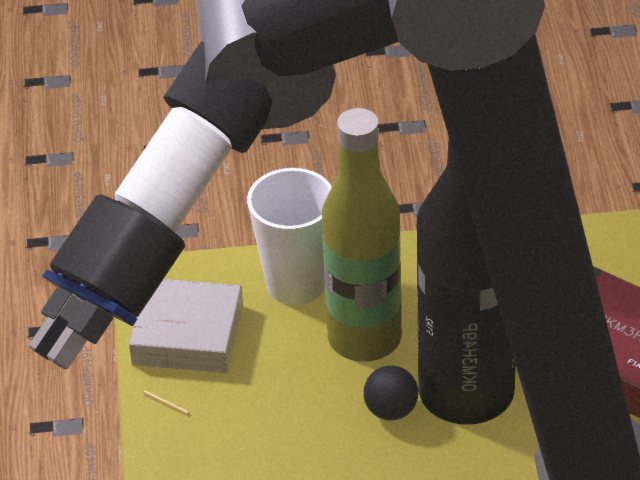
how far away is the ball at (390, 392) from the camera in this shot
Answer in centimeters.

I'd say 189 cm.

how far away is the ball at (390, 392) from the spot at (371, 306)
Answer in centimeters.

I get 7 cm.

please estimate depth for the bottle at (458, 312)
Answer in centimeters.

I'd estimate 182 cm.

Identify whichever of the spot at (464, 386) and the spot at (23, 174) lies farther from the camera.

The spot at (23, 174) is farther.

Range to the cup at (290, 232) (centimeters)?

I'd estimate 193 cm.

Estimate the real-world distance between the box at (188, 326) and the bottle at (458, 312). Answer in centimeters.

Estimated: 25 cm.

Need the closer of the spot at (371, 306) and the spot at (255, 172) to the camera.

The spot at (371, 306) is nearer.

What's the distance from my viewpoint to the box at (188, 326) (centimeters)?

Its depth is about 196 cm.

